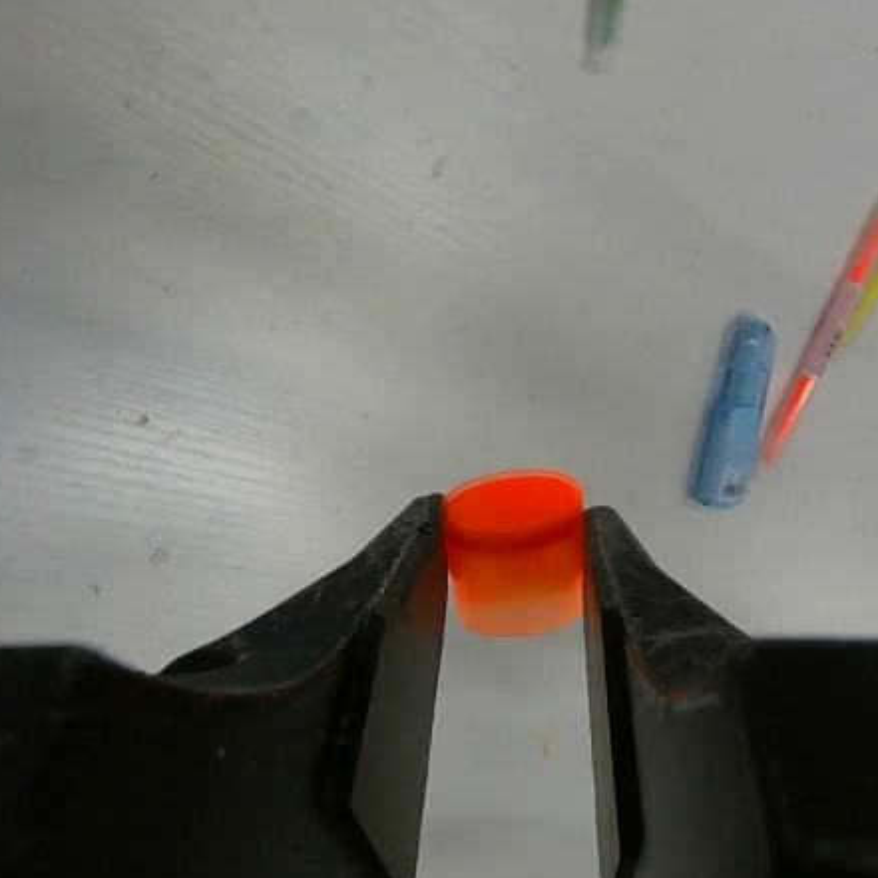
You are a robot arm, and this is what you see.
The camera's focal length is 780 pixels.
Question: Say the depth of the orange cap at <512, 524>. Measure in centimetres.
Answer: 13.5 cm

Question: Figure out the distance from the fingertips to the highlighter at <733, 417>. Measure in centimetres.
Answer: 21.0 cm

